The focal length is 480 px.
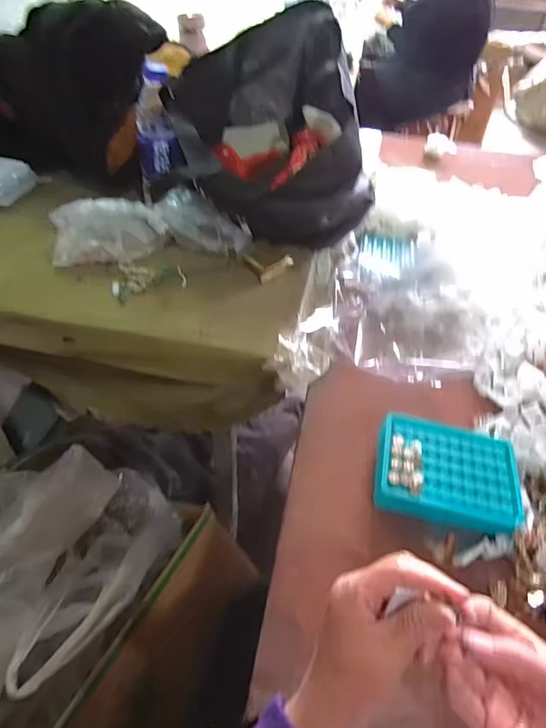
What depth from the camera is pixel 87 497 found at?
689 millimetres

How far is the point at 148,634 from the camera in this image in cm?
65.1

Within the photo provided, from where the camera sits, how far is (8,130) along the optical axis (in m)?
0.831

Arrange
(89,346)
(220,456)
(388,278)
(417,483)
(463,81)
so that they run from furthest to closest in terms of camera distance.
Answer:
(463,81) > (220,456) > (388,278) > (89,346) > (417,483)

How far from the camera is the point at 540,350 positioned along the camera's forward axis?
59.5cm

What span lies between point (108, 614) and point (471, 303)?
1.947 ft

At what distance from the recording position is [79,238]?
2.270 feet

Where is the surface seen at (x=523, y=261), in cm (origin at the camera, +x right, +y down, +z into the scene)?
(39.4, -16.5, 71.7)

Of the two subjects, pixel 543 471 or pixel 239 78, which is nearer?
pixel 543 471

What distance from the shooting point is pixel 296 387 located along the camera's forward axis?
58.2 centimetres

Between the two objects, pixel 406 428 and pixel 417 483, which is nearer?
pixel 417 483

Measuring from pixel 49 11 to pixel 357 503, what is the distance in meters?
0.873

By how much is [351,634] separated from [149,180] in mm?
670

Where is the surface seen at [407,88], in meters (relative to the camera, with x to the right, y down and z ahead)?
(0.620, -1.269, 1.998)

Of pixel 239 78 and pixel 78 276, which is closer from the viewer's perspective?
pixel 78 276

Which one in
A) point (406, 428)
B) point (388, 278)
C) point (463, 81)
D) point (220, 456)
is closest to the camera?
point (406, 428)

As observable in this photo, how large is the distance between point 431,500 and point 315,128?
0.573m

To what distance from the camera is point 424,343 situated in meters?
0.637

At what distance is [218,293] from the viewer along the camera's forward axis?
646 mm

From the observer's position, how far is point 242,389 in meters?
0.648

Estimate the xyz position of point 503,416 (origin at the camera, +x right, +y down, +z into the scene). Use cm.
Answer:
(26.3, 5.5, 54.4)

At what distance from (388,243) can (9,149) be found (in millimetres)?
717

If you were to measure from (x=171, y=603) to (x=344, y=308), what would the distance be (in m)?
0.455
